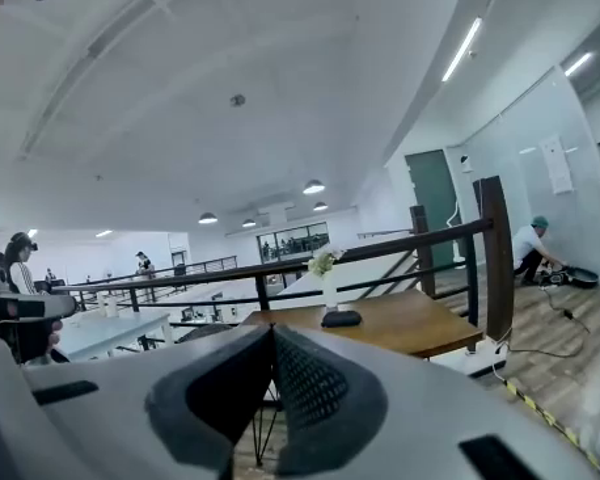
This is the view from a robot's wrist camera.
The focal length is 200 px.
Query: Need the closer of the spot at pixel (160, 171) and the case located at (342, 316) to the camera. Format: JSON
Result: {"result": "case located at (342, 316)"}
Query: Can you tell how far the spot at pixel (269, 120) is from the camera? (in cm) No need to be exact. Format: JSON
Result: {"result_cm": 335}
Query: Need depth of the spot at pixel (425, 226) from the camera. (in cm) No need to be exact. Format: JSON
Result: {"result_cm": 239}
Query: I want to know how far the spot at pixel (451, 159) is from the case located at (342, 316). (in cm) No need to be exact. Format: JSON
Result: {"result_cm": 420}
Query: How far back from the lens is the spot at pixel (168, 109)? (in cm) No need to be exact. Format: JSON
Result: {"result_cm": 233}
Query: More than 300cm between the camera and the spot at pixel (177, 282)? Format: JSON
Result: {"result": false}
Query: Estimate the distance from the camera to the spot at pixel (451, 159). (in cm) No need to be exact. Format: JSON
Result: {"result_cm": 331}
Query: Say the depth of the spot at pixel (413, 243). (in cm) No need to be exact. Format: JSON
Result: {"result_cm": 115}
